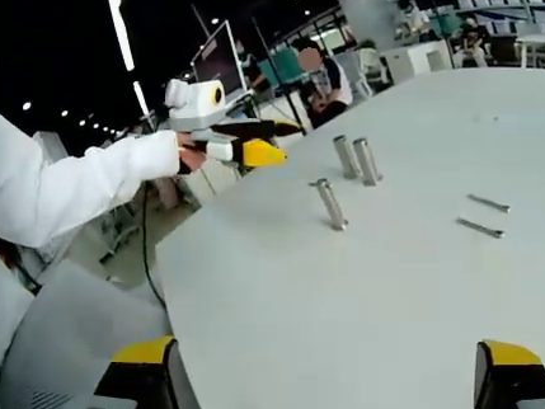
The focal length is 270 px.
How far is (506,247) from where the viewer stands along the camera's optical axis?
6.30 inches

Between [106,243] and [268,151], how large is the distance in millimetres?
4380

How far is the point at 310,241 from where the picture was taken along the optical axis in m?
0.309

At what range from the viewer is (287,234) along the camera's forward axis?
1.145ft

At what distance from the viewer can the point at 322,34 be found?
4744 millimetres

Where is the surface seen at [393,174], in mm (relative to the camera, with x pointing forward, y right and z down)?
(346, 166, -44)

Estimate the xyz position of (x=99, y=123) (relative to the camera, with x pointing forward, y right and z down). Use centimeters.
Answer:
(413.9, -328.3, -153.8)

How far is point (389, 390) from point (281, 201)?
1.125 ft

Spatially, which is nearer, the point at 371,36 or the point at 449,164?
the point at 449,164

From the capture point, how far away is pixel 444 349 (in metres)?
0.130

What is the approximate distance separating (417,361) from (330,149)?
0.470m

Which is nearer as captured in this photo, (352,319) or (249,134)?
(352,319)

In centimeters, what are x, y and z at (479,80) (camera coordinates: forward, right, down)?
(55.8, 58.4, -38.8)

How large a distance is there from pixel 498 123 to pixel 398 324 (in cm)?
39.8

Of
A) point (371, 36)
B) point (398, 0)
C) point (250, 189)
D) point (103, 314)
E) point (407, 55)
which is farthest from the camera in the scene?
point (371, 36)

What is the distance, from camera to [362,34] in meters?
4.622

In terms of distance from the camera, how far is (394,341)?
157mm

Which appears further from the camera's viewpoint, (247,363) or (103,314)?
(103,314)

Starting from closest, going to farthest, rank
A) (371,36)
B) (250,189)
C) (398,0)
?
(250,189)
(398,0)
(371,36)

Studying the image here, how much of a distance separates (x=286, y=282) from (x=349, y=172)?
206 mm

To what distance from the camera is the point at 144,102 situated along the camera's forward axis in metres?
4.272

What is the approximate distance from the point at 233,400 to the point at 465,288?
0.674ft

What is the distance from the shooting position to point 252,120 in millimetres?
445
